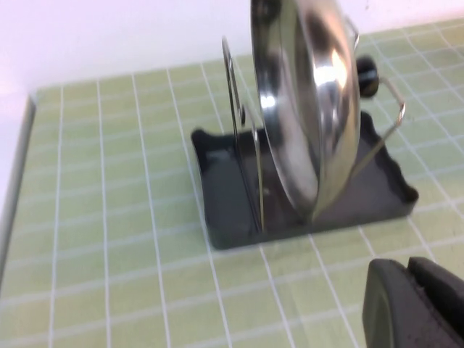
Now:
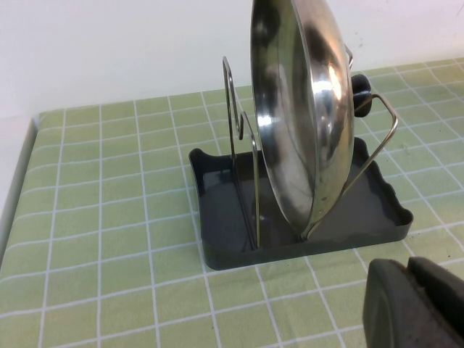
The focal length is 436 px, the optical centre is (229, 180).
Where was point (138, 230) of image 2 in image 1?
[142, 212]
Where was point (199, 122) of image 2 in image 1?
[200, 95]
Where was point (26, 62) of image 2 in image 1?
[20, 38]
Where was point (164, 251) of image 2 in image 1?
[168, 233]
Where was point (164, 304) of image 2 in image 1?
[171, 286]
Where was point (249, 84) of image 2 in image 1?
[251, 53]
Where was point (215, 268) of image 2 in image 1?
[220, 248]
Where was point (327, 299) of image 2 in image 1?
[331, 278]
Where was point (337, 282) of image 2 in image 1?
[341, 261]
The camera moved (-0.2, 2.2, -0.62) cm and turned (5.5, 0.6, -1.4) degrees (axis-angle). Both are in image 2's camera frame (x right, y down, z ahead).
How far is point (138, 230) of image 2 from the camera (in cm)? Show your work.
Same point in image 1: (142, 212)
Lens distortion: small
With the camera's turn undone = (142, 212) rotated by (-5.5, -0.6, 1.4) degrees = (135, 252)
Parallax in y = 252 − 230 = 22 px
Pixels from centre = 252 − 180 = 72 px
Depth = (focal length × move down − pixels from centre × move ahead) / parallax = (436 × 2.2 − 72 × (-0.62)) / 22 = (959.2 − (-44.64)) / 22 = 1003.84 / 22 = 45.6 cm
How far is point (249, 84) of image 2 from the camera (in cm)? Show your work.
Same point in image 1: (251, 53)
Lens distortion: small
With the camera's turn undone = (251, 53) rotated by (-5.5, -0.6, 1.4) degrees = (248, 98)
Parallax in y = 98 − 84 = 14 px
Pixels from centre = 98 − 180 = -82 px
Depth = (focal length × move down − pixels from centre × move ahead) / parallax = (436 × 2.2 − (-82) × (-0.62)) / 14 = (959.2 − 50.84) / 14 = 908.36 / 14 = 64.9 cm
